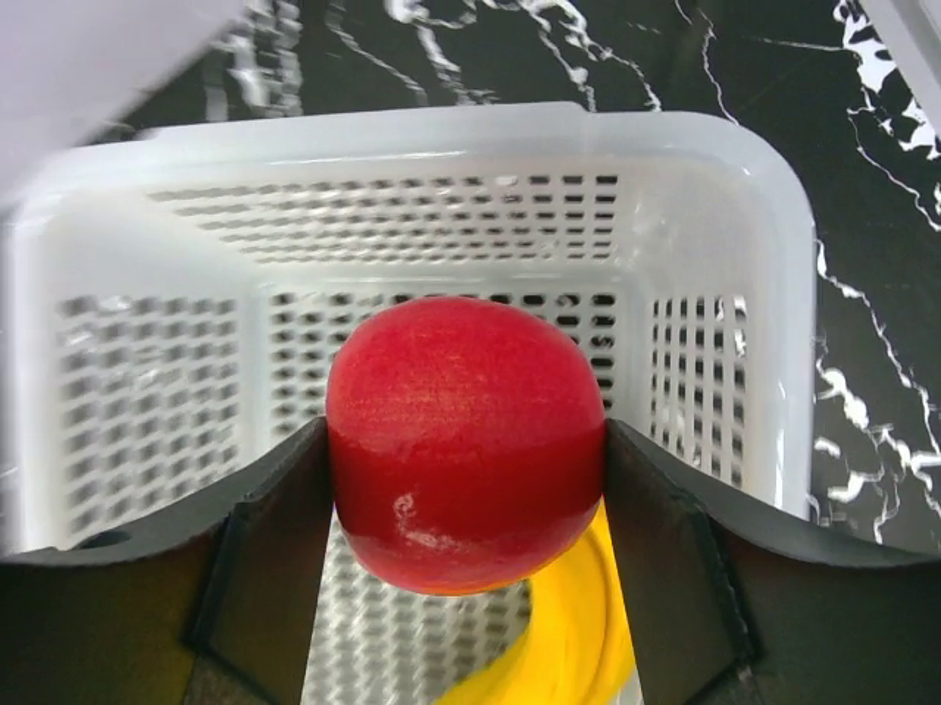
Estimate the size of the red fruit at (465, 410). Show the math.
Real size ≈ 6.7 cm
Edges: (465, 298), (465, 592)
Size in pixels = 592 - 298 = 294 px
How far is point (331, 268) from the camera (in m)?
0.271
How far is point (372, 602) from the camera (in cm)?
29.6
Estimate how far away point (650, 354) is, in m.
0.247
